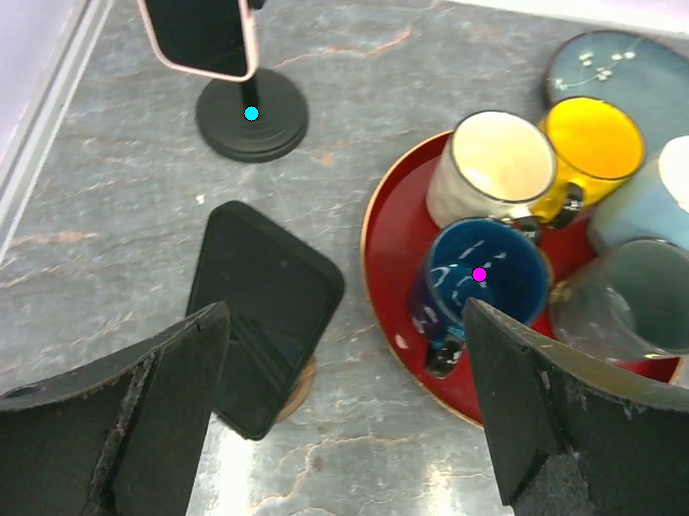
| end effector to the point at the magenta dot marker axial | 0.139 meters |
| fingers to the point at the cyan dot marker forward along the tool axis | 0.291 meters |
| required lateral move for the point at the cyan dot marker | left |
